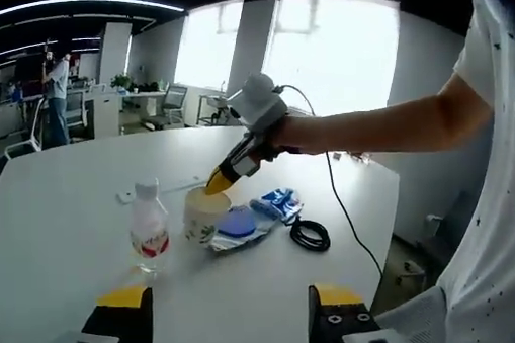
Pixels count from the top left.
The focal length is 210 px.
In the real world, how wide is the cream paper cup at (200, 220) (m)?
about 0.053 m

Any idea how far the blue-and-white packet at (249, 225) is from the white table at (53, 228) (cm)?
about 46.7 cm

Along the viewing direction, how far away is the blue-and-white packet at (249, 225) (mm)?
about 491 mm

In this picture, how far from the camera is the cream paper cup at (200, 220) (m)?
about 0.304 m

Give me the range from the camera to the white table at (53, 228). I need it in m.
about 0.355 m

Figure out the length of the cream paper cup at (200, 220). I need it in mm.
about 78 mm

